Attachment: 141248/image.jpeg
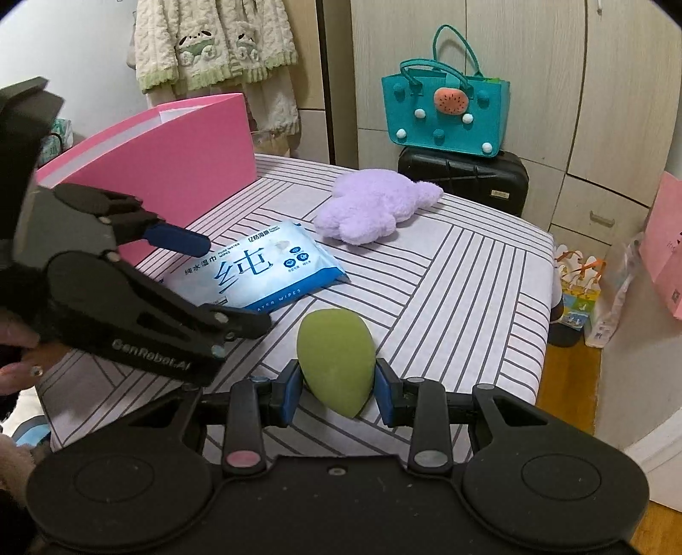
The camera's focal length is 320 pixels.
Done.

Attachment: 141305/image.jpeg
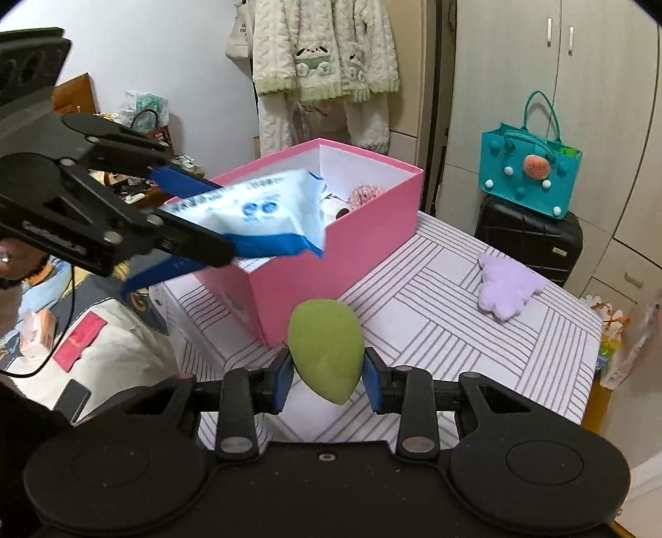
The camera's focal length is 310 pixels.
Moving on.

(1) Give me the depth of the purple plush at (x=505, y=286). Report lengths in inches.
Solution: 12.7
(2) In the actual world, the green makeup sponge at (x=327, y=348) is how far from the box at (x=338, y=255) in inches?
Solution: 7.2
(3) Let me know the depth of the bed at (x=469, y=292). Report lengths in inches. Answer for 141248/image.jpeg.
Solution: 8.1
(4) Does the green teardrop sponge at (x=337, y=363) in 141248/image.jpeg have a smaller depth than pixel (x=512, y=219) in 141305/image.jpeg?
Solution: Yes
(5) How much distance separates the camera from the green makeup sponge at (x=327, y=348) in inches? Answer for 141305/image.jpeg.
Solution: 5.5
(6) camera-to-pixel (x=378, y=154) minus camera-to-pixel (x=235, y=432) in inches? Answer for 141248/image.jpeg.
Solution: 35.6
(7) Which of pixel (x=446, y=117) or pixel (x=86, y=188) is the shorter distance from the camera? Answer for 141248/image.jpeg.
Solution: pixel (x=86, y=188)
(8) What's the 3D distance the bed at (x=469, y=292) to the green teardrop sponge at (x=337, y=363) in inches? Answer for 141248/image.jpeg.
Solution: 4.6
